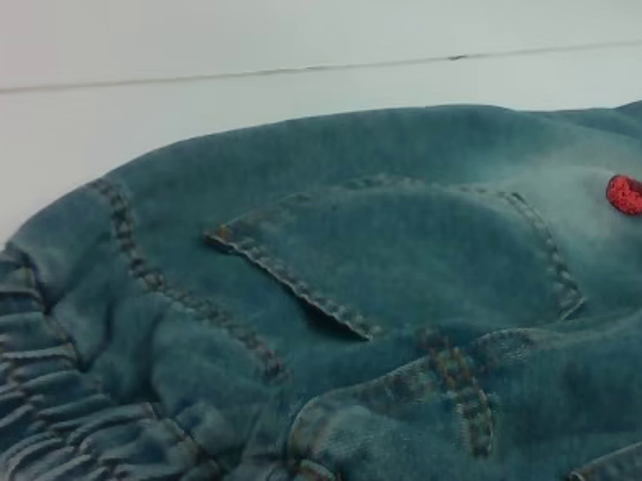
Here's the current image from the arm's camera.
Let me know the depth of the spot at (536, 352). In centimetres, please.
32.9 cm
distance from camera to the spot at (219, 123) in centimetres?
48.1 cm
What's the camera's distance to the spot at (256, 439) in centimetres?
26.6 cm
Quick one: depth of the spot at (595, 437) in centimetres?
32.8 cm
Check if the spot at (347, 58) is closer to camera than the spot at (153, 127).
no
Give the depth of the spot at (112, 18) relative to the camera. In centimetres, please.
56.1 cm
Estimate the true distance between the spot at (595, 437) and the spot at (112, 18). In centimetres, please.
36.2 cm
